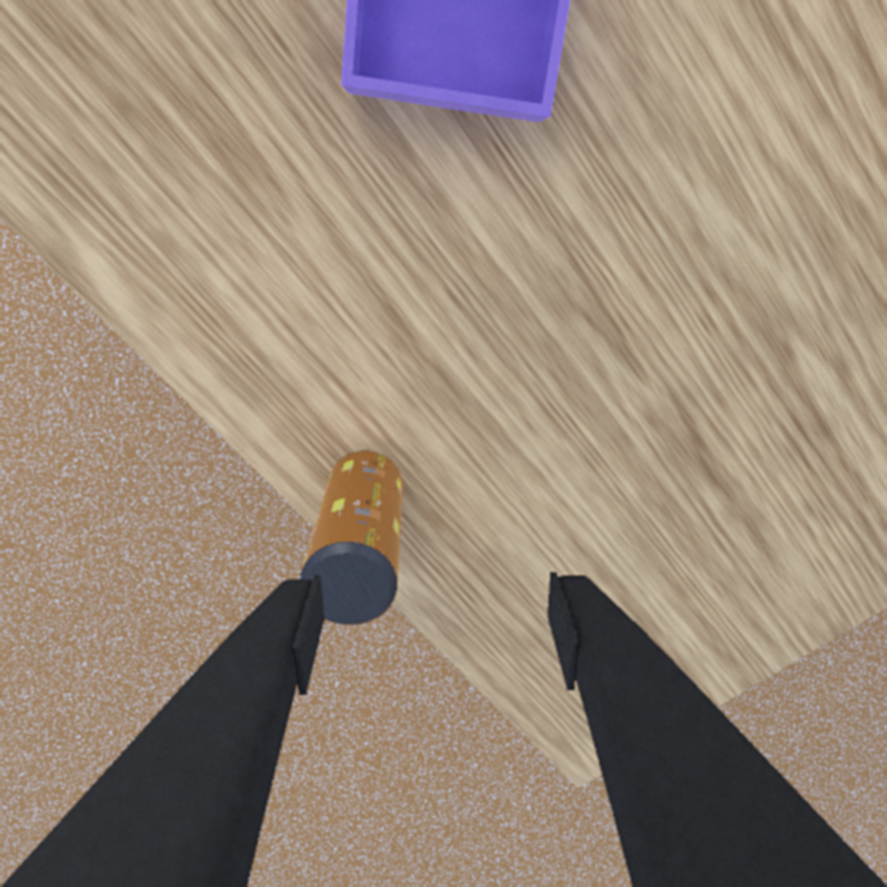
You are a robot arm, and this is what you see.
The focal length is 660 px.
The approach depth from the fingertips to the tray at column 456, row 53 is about 31.9 cm.
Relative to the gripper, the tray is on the right.
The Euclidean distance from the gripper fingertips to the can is 22.4 cm.
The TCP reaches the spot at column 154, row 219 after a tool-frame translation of 17.1 cm to the left, 5.6 cm up and 31.9 cm forward.
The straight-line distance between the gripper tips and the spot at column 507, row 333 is 32.8 cm.
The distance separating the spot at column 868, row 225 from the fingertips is 43.4 cm.
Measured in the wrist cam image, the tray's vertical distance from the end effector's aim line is 14.6 cm up.
